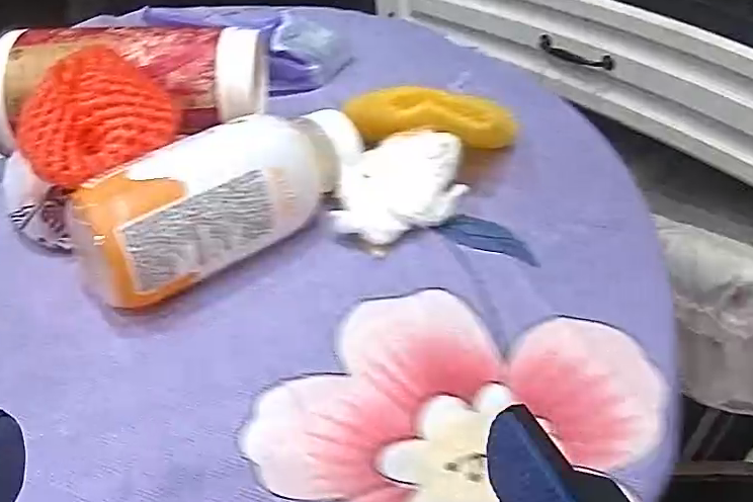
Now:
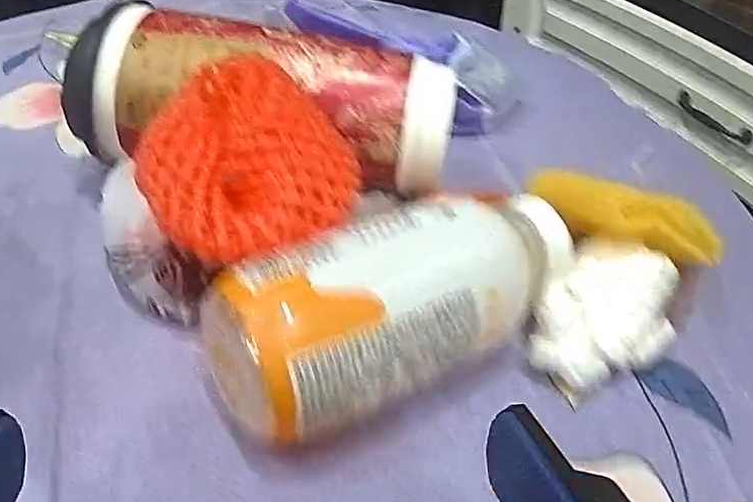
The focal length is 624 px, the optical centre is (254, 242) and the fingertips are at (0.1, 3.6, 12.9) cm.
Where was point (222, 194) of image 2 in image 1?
[75, 142]
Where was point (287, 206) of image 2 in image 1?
[120, 140]
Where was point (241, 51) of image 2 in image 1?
[88, 45]
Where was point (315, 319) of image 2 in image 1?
[137, 204]
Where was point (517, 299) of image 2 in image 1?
[309, 179]
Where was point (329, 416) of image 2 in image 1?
[163, 278]
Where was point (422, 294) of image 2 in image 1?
[219, 177]
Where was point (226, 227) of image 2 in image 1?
[78, 163]
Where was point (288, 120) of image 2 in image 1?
[119, 83]
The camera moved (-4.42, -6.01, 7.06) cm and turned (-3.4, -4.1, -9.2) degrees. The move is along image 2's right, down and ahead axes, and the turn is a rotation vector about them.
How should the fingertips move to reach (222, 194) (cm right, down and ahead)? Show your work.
Match in image 1: (75, 142)
Lens distortion: small
With the camera's turn undone = (75, 142) rotated by (3.4, 4.1, 9.2) degrees = (141, 82)
Disparity in y = 82 - 194 = -112 px
Pixels from centre = 82 - 242 = -160 px
Depth = (focal length * move down - pixels from centre * move ahead) / disparity = (624 * (-6.01) - (-160) * 7.06) / (-112) = (-3750.24 - (-1129.6)) / (-112) = -2620.64 / (-112) = 23.4 cm
Right of the camera = (x - centre x) * depth / focal length = (222 - 254) * 23.4 / 624 = -1.2 cm
Down from the camera = (y - centre y) * depth / focal length = (194 - 242) * 23.4 / 624 = -1.8 cm
From the fingertips = (right, down, depth) - fingertips = (-1.2, -1.8, 23.4) - (0.1, 3.6, 12.9) = (-1.3, -5.4, 10.5) cm
Between the fingers? no
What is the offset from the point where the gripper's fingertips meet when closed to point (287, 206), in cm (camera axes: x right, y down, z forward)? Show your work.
Match in image 1: (120, 140)
Lens distortion: small
With the camera's turn undone = (120, 140) rotated by (3.4, 4.1, 9.2) degrees = (185, 86)
Disparity in y = 86 - 206 = -120 px
Pixels from centre = 86 - 242 = -156 px
Depth = (focal length * move down - pixels from centre * move ahead) / disparity = (624 * (-6.01) - (-156) * 7.06) / (-120) = (-3750.24 - (-1101.36)) / (-120) = -2648.88 / (-120) = 22.1 cm
Right of the camera = (x - centre x) * depth / focal length = (287 - 254) * 22.1 / 624 = 1.2 cm
Down from the camera = (y - centre y) * depth / focal length = (206 - 242) * 22.1 / 624 = -1.3 cm
From the fingertips = (right, down, depth) - fingertips = (1.2, -1.3, 22.1) - (0.1, 3.6, 12.9) = (1.1, -4.9, 9.2) cm
Between the fingers? no
